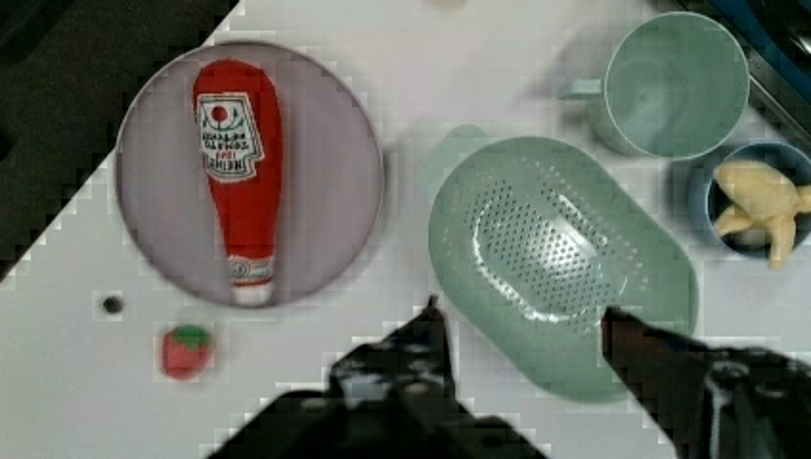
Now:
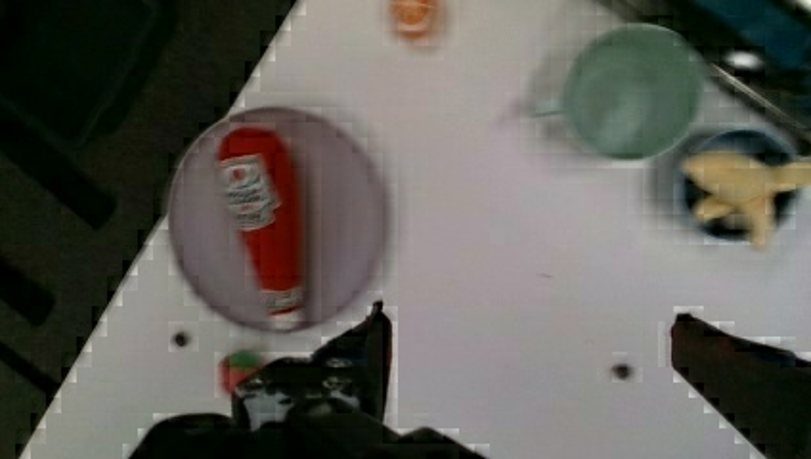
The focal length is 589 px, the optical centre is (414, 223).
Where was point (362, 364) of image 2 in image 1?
on the gripper
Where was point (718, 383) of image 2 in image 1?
on the gripper
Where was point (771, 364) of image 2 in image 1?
on the gripper
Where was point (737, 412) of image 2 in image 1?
on the gripper
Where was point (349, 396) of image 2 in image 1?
on the gripper
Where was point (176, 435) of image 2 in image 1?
on the gripper
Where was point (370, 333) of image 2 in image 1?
on the gripper
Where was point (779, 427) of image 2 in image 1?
on the gripper
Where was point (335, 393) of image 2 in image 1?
on the gripper
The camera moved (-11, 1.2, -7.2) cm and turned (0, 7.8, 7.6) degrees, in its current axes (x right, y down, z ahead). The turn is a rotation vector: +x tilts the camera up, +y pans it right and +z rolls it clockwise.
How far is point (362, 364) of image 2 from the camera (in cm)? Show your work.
Same point in image 1: it moves with the camera, so can't triangulate
Estimated depth ≈ 12.2 cm
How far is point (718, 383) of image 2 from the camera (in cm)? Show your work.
Same point in image 1: it moves with the camera, so can't triangulate
Estimated depth ≈ 14.9 cm
